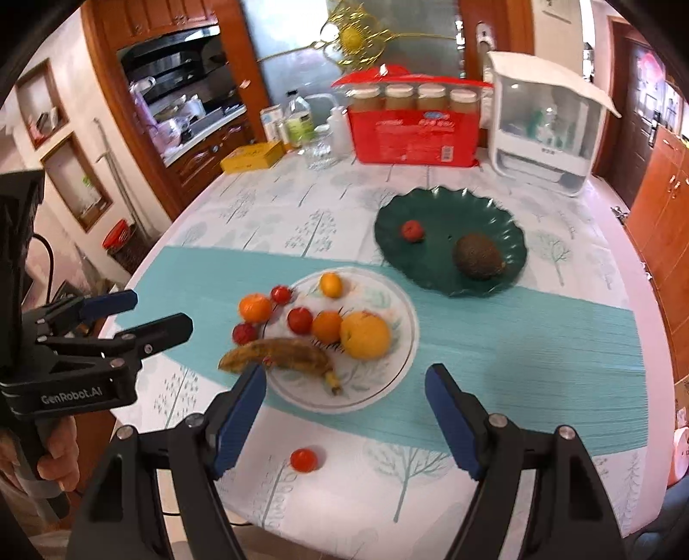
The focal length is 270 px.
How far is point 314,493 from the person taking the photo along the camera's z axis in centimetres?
21.4

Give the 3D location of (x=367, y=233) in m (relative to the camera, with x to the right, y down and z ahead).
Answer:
(0.035, -0.103, 0.423)

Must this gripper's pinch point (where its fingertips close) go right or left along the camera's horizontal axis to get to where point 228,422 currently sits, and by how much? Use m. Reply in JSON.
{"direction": "left", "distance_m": 0.039}

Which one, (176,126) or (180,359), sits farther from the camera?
(176,126)

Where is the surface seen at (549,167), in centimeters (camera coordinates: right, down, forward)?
(44.8, -28.3, 39.6)

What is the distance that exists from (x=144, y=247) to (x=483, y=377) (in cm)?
168.6

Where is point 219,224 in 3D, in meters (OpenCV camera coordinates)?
(-0.281, -0.160, 0.525)

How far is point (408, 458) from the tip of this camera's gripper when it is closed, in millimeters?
171

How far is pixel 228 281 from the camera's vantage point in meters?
0.41

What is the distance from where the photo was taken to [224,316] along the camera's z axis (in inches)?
14.52

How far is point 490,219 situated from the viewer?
1.250 feet

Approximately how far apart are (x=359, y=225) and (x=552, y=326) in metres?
0.34

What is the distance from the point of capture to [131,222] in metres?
1.16

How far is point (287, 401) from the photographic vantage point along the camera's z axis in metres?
0.28

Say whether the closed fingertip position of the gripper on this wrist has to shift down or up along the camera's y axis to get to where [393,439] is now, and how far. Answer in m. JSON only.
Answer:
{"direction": "down", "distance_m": 0.110}

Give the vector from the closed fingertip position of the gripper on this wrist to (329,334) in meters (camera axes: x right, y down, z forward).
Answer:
(-0.020, 0.007, 0.165)

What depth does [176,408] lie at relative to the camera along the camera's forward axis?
287 millimetres

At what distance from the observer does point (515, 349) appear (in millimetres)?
267

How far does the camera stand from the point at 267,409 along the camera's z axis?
276mm

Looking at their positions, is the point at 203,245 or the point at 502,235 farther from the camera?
the point at 203,245

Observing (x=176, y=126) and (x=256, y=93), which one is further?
(x=176, y=126)

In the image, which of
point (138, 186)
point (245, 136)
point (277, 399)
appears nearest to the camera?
point (277, 399)

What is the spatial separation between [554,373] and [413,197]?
1.169 feet

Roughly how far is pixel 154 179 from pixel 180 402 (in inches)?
51.56

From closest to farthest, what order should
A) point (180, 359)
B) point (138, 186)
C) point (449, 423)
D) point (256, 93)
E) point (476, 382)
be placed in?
point (449, 423) < point (476, 382) < point (180, 359) < point (256, 93) < point (138, 186)

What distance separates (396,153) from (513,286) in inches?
15.42

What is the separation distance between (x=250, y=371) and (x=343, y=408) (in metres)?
0.19
